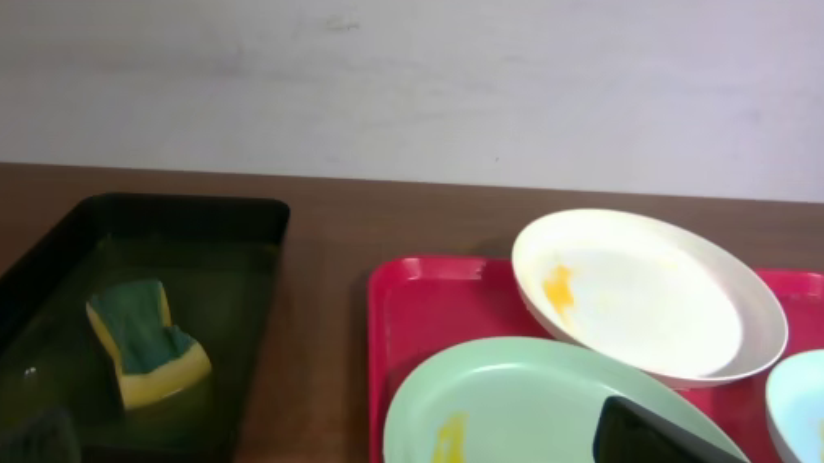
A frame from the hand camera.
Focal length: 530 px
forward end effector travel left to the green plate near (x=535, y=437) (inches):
6.0
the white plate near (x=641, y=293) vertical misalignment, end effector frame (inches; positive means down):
5.7
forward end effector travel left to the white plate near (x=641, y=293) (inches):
11.2
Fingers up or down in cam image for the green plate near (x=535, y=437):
down
